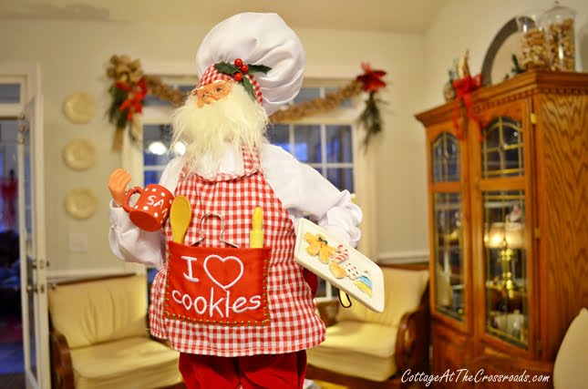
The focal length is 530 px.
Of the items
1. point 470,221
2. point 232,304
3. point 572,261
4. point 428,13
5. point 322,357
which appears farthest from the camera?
point 428,13

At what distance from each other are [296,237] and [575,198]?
1697 millimetres

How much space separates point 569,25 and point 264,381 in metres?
2.14

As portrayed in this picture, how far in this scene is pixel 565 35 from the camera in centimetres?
240

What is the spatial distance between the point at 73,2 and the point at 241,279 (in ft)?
10.3

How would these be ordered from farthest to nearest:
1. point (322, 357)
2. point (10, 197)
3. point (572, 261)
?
point (10, 197) → point (322, 357) → point (572, 261)

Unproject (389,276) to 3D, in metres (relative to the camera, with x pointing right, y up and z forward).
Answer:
(0.68, -0.58, 3.76)

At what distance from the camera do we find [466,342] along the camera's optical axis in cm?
297

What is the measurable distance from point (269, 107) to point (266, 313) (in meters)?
0.57

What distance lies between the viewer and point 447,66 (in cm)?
391

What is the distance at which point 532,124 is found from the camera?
2348 mm

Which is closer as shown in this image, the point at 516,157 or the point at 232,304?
the point at 232,304

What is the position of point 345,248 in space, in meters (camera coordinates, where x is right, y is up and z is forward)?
(0.12, -0.12, 1.19)

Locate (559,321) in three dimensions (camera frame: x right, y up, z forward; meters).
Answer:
(1.18, -0.56, 2.34)

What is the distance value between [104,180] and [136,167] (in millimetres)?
242

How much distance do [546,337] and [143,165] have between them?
113 inches

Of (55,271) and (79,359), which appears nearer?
(79,359)

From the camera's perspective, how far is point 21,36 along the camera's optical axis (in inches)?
143

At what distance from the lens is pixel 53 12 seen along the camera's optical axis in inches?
142

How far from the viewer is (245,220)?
120 cm

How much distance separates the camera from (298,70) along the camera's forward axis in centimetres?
138

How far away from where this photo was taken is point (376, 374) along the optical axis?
3195 millimetres

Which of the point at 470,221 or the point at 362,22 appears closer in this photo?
the point at 470,221
